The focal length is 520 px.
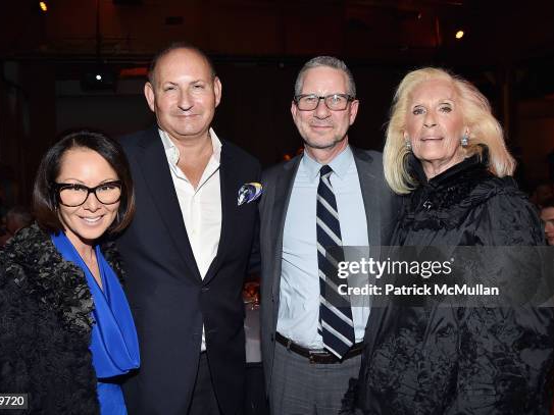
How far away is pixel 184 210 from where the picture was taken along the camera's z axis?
2.39m

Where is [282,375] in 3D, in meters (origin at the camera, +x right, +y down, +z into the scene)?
(0.02, 0.79, 2.45)

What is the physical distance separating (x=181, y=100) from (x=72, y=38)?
1184 cm

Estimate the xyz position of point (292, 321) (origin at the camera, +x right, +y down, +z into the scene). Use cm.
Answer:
(7, 53, 245)

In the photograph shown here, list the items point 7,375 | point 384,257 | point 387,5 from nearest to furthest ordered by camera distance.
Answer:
point 7,375 < point 384,257 < point 387,5

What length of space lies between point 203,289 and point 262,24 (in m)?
12.2

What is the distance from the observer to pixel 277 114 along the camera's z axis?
14.2 m

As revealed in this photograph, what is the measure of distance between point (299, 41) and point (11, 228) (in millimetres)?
9730

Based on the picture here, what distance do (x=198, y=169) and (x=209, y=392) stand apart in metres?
1.04

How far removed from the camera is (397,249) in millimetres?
2013

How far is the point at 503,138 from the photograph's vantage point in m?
2.07

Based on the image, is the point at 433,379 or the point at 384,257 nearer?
the point at 433,379

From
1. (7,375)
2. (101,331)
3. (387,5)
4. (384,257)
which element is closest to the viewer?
(7,375)

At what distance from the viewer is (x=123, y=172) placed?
6.55ft

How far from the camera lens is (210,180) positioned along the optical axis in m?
2.51

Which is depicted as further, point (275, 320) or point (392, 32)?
point (392, 32)

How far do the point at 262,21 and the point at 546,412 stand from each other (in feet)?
42.5

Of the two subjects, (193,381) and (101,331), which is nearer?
(101,331)

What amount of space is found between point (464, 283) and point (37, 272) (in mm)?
1383

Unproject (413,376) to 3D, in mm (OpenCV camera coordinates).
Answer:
(455, 564, 1753)

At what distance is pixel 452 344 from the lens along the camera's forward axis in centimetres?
171

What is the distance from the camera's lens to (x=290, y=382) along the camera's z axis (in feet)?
7.93

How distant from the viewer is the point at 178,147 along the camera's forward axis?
99.2 inches
